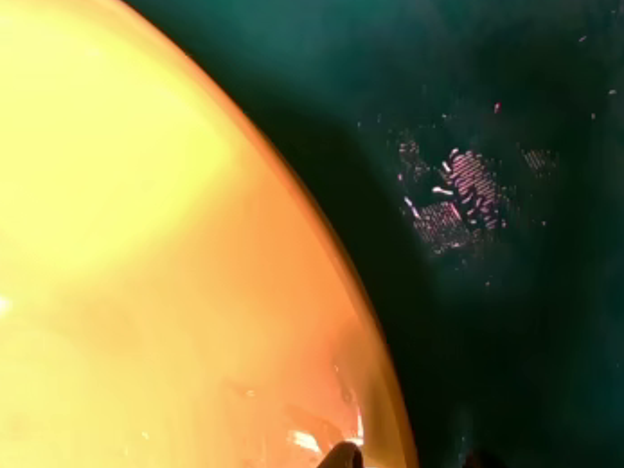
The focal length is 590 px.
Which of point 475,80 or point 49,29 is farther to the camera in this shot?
point 49,29

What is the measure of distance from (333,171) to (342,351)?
0.101 ft

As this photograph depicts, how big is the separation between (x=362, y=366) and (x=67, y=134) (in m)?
0.068

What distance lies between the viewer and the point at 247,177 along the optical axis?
4.01 inches

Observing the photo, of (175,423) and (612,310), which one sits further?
(175,423)

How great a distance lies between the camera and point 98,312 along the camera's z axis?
11.9 centimetres

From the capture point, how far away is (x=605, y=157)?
80mm

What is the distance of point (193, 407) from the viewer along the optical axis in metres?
0.115

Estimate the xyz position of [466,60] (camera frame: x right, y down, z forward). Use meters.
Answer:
(0.023, -0.026, 0.086)

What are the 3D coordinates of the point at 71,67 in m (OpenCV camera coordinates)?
(-0.041, -0.029, 0.112)

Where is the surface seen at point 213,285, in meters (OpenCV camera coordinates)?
(-0.017, 0.009, 0.108)

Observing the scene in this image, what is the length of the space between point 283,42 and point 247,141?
0.056 feet

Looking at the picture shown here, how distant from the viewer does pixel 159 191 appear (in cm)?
10.9

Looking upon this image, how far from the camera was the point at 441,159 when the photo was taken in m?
0.090

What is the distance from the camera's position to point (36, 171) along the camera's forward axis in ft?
0.389

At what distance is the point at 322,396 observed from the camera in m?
0.104

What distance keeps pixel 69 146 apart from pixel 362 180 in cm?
5.5

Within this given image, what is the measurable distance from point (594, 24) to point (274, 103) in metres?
0.051

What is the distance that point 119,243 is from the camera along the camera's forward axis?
11.4cm

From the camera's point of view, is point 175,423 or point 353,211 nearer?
point 353,211

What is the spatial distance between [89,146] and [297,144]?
40mm
